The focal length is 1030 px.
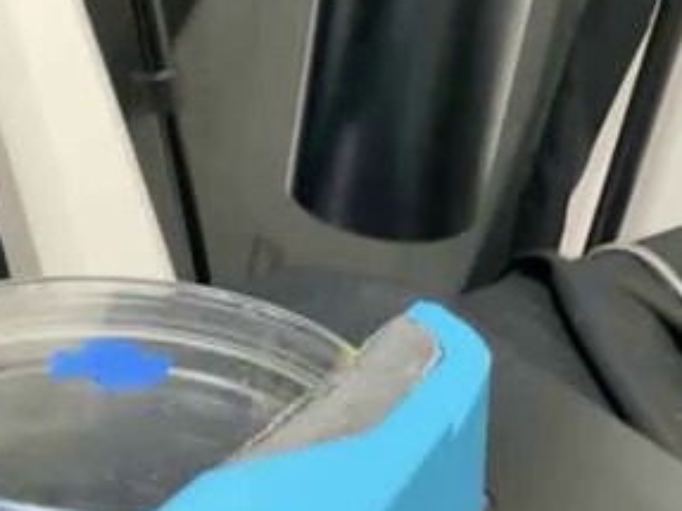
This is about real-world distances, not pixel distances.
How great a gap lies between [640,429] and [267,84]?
1.641 ft

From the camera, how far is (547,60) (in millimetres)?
976

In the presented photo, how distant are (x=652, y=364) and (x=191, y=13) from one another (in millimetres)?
481

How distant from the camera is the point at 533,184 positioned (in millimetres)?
1039

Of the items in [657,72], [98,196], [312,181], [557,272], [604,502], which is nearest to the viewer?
[312,181]

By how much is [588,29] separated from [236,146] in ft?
1.143

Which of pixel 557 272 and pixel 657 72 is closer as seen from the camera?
pixel 557 272

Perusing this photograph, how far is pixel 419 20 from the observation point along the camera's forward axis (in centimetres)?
19.4

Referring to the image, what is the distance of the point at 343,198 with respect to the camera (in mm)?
214

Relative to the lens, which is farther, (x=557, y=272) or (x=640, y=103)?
(x=640, y=103)

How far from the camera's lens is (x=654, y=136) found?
1003 millimetres

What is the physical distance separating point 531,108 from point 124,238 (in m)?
0.715

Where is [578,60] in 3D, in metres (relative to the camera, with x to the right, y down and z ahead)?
(0.227, -0.187, 0.969)

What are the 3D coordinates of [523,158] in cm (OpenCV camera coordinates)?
(18.5, -9.9, 103.1)

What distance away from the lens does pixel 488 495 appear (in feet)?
0.900

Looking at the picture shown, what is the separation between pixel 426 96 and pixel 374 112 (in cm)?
1.1

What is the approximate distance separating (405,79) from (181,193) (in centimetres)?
50.0

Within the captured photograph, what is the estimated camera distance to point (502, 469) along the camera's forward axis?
0.931 ft

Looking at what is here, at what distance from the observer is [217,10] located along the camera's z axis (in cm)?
89.7

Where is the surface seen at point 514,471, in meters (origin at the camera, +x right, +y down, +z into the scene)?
(0.048, 0.060, 0.283)

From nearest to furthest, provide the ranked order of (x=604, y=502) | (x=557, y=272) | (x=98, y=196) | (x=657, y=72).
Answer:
1. (x=604, y=502)
2. (x=98, y=196)
3. (x=557, y=272)
4. (x=657, y=72)

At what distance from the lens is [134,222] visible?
350mm

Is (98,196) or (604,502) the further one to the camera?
(98,196)
